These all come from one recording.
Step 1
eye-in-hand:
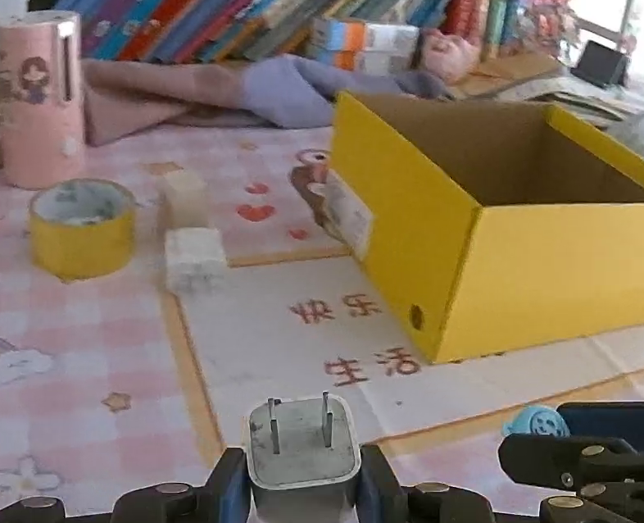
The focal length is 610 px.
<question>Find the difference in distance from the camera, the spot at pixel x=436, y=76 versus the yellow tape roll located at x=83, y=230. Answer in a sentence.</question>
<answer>Seen from the camera, the spot at pixel x=436, y=76 lies further off than the yellow tape roll located at x=83, y=230 by about 429 millimetres.</answer>
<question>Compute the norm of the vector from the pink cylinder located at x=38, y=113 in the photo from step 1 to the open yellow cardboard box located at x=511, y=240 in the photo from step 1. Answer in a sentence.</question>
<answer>The pink cylinder located at x=38, y=113 in the photo from step 1 and the open yellow cardboard box located at x=511, y=240 in the photo from step 1 are 429 millimetres apart.</answer>
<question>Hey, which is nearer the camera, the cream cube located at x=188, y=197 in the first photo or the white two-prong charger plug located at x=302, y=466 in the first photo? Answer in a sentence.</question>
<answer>In the comparison between the cream cube located at x=188, y=197 in the first photo and the white two-prong charger plug located at x=302, y=466 in the first photo, the closer to the camera is the white two-prong charger plug.</answer>
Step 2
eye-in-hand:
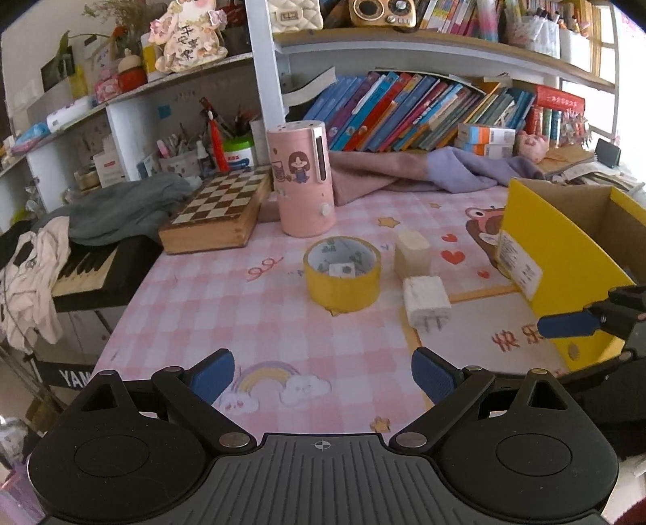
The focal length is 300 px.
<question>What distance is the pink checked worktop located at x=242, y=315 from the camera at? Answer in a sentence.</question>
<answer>Measured from the camera, the pink checked worktop located at x=242, y=315 is 337 millimetres away.</answer>
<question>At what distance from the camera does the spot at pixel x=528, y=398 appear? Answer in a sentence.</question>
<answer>In camera coordinates, the spot at pixel x=528, y=398 has a depth of 67 millimetres.</answer>
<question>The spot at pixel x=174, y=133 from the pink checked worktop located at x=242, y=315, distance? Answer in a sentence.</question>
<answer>Measured point to point, the spot at pixel x=174, y=133 and the pink checked worktop located at x=242, y=315 are 753 millimetres apart.</answer>
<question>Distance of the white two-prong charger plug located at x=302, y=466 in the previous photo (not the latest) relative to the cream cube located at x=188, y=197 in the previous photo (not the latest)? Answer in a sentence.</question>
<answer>The actual distance between the cream cube located at x=188, y=197 in the previous photo (not the latest) and the white two-prong charger plug located at x=302, y=466 in the previous photo (not the latest) is close to 368 millimetres.</answer>
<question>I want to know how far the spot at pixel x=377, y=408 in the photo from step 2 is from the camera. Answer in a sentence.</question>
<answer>The estimated depth of the spot at pixel x=377, y=408 in the photo from step 2 from the camera is 234 millimetres.</answer>
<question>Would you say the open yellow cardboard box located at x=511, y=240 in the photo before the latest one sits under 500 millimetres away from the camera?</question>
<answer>yes</answer>
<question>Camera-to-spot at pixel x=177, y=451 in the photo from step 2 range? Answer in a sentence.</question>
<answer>In camera coordinates, the spot at pixel x=177, y=451 in the photo from step 2 has a depth of 52 millimetres.</answer>
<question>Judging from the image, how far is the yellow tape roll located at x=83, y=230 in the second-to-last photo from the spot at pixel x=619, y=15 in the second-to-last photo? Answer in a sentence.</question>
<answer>The real-world distance between the yellow tape roll located at x=83, y=230 in the second-to-last photo and the spot at pixel x=619, y=15 in the second-to-last photo is approximately 1010 millimetres.</answer>
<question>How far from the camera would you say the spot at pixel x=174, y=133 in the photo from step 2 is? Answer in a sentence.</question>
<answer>Looking through the camera, the spot at pixel x=174, y=133 in the photo from step 2 is about 770 millimetres away.</answer>
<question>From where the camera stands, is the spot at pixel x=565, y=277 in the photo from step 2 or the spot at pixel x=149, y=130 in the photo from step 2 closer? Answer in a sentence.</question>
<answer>Depth-wise, of the spot at pixel x=565, y=277 in the photo from step 2 and the spot at pixel x=149, y=130 in the photo from step 2, the nearer is the spot at pixel x=565, y=277 in the photo from step 2.</answer>
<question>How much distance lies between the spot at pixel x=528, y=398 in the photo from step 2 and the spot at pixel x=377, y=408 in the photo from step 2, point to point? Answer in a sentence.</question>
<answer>The estimated distance from the spot at pixel x=377, y=408 in the photo from step 2 to the spot at pixel x=528, y=398 in the photo from step 2 is 183 millimetres.</answer>
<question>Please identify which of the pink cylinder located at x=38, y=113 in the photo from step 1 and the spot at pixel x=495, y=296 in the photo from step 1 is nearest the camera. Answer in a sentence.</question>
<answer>In the comparison between the pink cylinder located at x=38, y=113 in the photo from step 1 and the spot at pixel x=495, y=296 in the photo from step 1, the closer to the camera is the spot at pixel x=495, y=296 in the photo from step 1.</answer>
